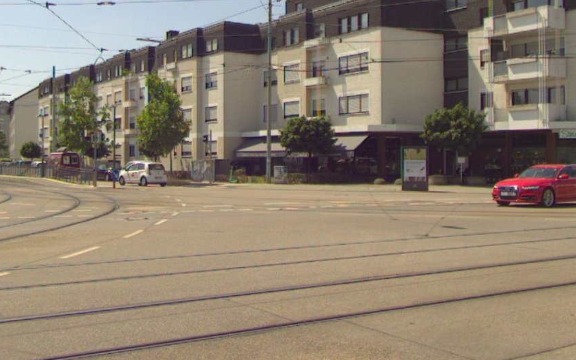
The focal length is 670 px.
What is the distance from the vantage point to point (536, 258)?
36.2 feet

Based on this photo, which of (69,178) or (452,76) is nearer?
(69,178)

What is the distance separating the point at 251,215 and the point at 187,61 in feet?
140

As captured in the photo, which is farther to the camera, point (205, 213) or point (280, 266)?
point (205, 213)

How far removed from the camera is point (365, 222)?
1582 centimetres

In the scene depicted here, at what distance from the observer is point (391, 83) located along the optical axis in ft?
154

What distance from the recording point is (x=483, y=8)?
4521 cm

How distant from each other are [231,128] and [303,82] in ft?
26.3

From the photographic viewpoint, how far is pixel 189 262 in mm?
9861

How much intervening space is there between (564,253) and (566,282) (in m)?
2.82

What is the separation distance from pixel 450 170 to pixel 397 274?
116 ft

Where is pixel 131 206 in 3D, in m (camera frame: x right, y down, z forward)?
(-4.91, 0.79, 20.56)

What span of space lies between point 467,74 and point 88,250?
4088 cm

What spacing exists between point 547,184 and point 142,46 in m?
48.6

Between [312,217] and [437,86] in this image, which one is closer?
[312,217]

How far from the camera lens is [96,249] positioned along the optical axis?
10864mm

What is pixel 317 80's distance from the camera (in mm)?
49679

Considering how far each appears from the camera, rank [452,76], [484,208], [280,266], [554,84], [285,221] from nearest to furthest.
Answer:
1. [280,266]
2. [285,221]
3. [484,208]
4. [554,84]
5. [452,76]

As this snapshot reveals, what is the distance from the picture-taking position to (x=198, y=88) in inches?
2251

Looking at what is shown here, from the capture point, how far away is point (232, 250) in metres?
11.1

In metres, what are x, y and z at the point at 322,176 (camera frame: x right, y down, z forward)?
(2.09, -0.25, 43.81)

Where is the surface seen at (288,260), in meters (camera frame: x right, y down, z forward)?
(-0.03, 1.11, 9.92)

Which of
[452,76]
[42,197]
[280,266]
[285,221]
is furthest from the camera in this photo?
[452,76]
